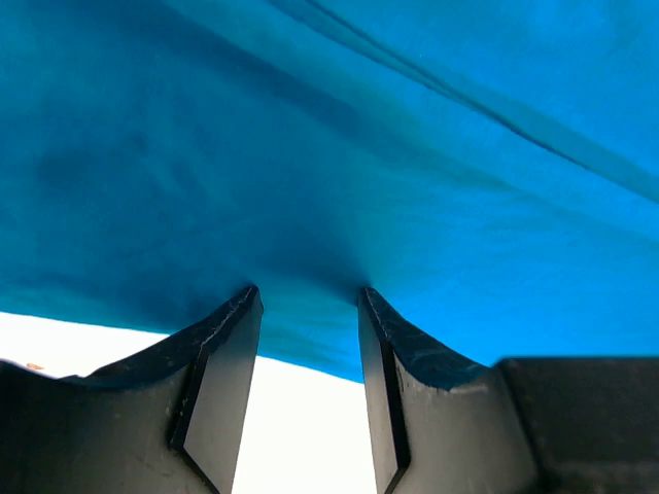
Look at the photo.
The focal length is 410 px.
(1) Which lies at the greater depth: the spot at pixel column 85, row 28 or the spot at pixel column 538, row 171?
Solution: The spot at pixel column 538, row 171 is further away.
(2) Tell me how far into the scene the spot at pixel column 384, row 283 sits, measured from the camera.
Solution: Its depth is about 149mm.
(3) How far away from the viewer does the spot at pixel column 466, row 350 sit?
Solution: Around 176mm.
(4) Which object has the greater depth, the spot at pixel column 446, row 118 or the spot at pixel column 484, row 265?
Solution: The spot at pixel column 484, row 265, by depth.
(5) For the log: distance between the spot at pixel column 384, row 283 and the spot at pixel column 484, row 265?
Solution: Somewhere around 37mm.
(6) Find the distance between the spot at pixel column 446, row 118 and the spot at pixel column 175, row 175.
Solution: Roughly 78mm in a straight line.
